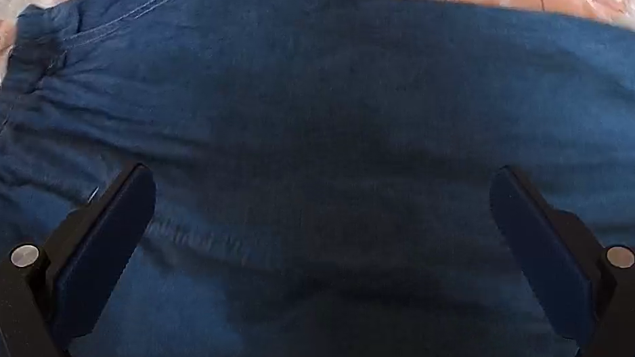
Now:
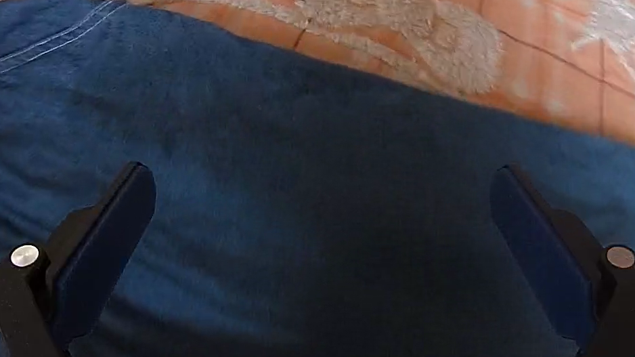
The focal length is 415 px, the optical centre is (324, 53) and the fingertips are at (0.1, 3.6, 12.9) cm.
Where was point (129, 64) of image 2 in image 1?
[215, 3]
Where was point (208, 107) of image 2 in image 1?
[270, 25]
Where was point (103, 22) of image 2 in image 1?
out of view
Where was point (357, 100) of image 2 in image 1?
[367, 8]
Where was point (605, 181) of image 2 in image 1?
[550, 38]
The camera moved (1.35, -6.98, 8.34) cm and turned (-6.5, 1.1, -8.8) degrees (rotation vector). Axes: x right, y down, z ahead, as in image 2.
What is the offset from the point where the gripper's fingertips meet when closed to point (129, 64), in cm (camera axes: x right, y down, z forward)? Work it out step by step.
Same point in image 1: (215, 3)
Lens distortion: large, but it mostly cancels out here
With the camera's turn undone = (215, 3) rotated by (6.5, -1.1, 8.8) degrees = (217, -63)
Disparity in y = -63 − 64 = -127 px
Pixels from centre = -63 − 53 = -116 px
Depth = (focal length × move down − pixels from centre × move ahead) / disparity = (415 × (-6.98) − (-116) × 8.34) / (-127) = (-2896.7 − (-967.44)) / (-127) = -1929.26 / (-127) = 15.2 cm
Right of the camera ≈ -7.7 cm
Down from the camera ≈ 0.4 cm
From the fingertips = (right, down, depth) − fingertips = (-7.7, 0.4, 15.2) − (0.1, 3.6, 12.9) = (-7.8, -3.2, 2.3) cm
Between the fingers? no
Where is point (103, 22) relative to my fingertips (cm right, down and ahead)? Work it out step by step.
Same point in image 1: out of view, so can't triangulate
Depth ≈ 15.4 cm
Right of the camera ≈ -9.1 cm
Down from the camera ≈ -1.3 cm
From the fingertips = (right, down, depth) − fingertips = (-9.1, -1.3, 15.4) − (0.1, 3.6, 12.9) = (-9.2, -4.9, 2.5) cm
Between the fingers? no
